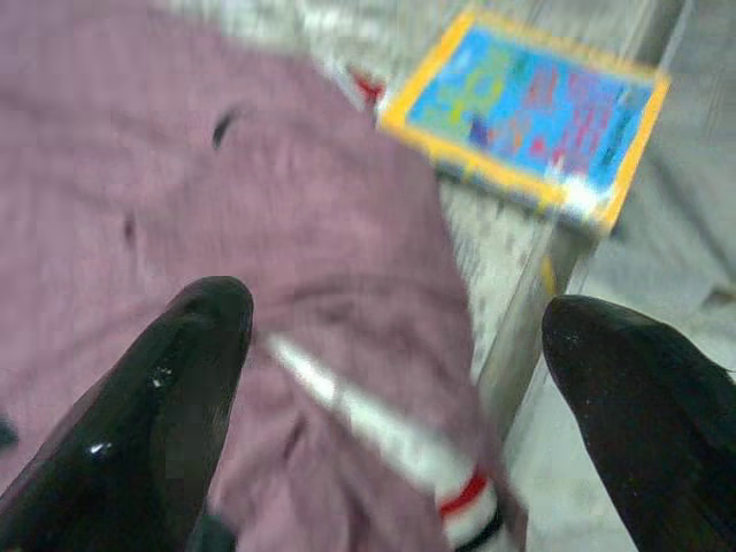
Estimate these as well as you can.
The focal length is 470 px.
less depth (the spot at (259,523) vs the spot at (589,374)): The spot at (589,374).
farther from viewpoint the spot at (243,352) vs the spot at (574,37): The spot at (574,37).
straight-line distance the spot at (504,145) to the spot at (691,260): 58.2 cm.
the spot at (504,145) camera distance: 31.8 cm.
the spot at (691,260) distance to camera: 72.4 cm.
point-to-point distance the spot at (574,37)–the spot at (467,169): 15.9 cm.
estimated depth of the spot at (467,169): 31.3 cm.
